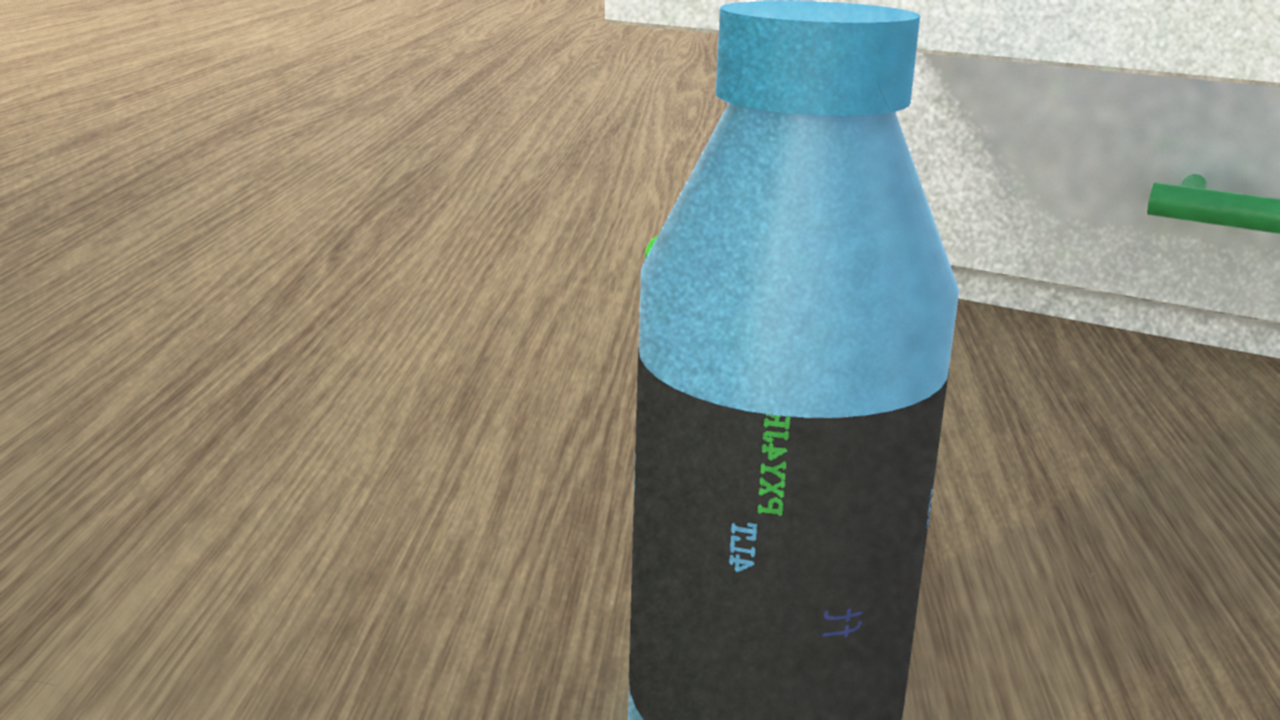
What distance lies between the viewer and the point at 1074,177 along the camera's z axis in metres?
0.440

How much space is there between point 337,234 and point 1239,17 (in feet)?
1.338

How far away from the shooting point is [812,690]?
7.79 inches

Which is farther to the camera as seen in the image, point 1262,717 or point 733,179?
point 1262,717

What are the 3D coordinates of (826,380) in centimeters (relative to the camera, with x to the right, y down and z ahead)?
(2.7, 0.3, 17.7)

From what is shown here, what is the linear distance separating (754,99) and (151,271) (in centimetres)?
38.3

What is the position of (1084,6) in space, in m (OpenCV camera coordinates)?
(0.088, -0.070, 0.239)

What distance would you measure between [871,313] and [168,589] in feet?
0.610

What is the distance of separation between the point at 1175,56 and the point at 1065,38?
0.069 ft

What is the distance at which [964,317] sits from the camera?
1.533 ft

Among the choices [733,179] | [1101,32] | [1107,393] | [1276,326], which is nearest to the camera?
[733,179]

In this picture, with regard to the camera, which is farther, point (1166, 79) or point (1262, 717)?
point (1166, 79)

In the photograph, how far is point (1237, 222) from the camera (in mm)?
386

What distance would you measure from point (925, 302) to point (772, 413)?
2.8cm

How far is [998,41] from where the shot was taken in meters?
0.249

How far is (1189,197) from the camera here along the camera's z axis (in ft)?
1.282

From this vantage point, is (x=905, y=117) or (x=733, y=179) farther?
(x=905, y=117)

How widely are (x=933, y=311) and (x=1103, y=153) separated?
11.29 inches

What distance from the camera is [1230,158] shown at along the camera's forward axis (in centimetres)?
41.2

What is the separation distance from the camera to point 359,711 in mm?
240

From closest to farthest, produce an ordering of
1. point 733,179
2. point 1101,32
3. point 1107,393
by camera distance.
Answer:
1. point 733,179
2. point 1101,32
3. point 1107,393

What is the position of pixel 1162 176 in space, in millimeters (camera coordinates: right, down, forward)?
(184, -65, 425)

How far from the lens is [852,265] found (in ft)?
0.574
